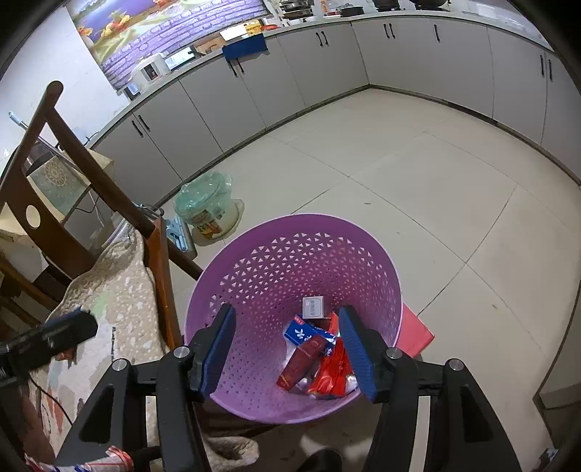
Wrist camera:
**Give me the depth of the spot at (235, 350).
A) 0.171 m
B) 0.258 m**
B)

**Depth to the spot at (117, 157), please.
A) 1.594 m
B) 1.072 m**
B)

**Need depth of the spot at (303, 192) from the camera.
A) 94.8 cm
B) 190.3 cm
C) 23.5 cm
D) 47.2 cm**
A)

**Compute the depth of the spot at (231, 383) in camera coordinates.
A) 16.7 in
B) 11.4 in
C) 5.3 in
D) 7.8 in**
D)

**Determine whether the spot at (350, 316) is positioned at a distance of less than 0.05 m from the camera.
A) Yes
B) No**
B)

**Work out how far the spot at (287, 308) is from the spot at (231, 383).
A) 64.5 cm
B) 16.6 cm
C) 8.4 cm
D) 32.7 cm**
B)

